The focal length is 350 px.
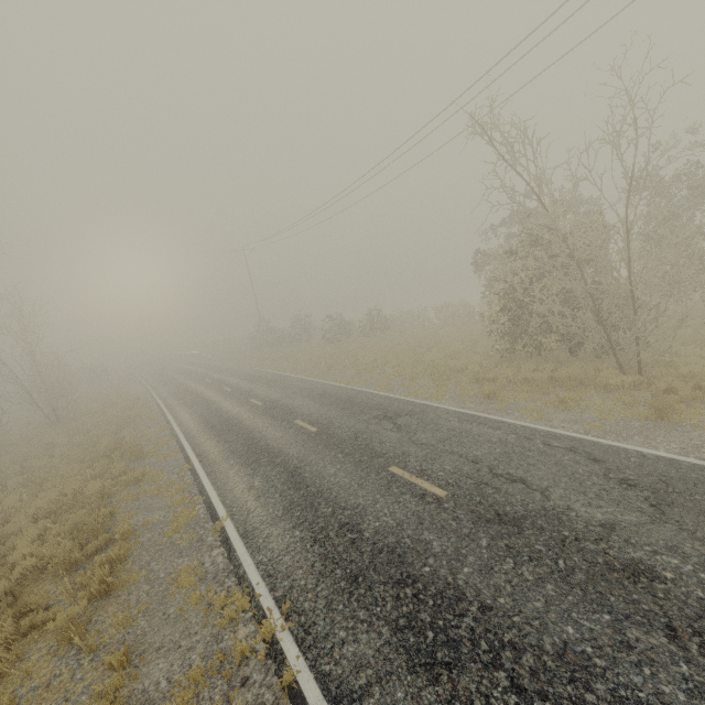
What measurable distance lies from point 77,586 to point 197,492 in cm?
316

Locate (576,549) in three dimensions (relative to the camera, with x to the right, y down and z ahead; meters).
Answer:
(3.23, 2.84, 5.09)

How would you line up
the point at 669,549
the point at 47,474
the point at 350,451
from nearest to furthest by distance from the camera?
the point at 669,549 < the point at 350,451 < the point at 47,474

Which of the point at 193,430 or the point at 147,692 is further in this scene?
the point at 193,430

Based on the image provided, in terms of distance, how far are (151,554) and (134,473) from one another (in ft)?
16.8

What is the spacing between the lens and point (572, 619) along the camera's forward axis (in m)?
4.18

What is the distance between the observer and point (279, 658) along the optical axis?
4746 mm

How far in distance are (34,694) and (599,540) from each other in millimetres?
8626

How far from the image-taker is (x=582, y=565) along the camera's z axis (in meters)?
4.81

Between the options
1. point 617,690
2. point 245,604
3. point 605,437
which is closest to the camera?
point 617,690

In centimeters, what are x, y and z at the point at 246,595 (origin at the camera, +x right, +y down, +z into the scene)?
(-181, 413, 599)

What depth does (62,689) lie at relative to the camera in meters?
5.18

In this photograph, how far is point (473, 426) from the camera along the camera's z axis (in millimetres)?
9703

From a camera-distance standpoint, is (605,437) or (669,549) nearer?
(669,549)

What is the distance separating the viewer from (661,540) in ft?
16.1

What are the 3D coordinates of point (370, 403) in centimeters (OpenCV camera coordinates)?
(70, 196, 1352)

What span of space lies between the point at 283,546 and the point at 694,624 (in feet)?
19.3

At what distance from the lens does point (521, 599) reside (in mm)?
4562

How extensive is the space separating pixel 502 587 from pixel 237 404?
15.4m

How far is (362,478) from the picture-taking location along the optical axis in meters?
8.30

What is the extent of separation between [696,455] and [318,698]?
7787 millimetres

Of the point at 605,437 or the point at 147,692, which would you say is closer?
the point at 147,692

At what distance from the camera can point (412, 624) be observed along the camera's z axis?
4.63 m
